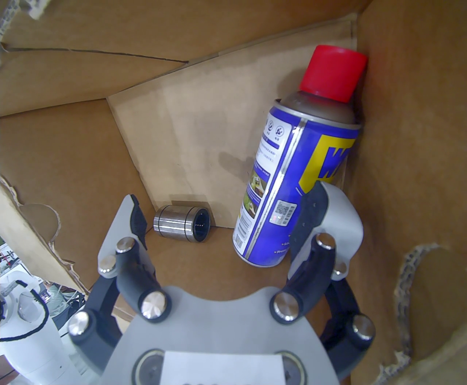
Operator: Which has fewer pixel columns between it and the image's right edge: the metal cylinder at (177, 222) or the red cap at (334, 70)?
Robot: The red cap
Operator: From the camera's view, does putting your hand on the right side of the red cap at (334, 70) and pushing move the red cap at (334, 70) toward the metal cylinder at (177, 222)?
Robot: Yes
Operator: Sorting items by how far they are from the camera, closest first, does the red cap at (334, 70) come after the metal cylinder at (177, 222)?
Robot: No
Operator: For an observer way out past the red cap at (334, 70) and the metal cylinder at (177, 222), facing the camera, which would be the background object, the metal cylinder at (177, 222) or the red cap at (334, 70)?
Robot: The red cap
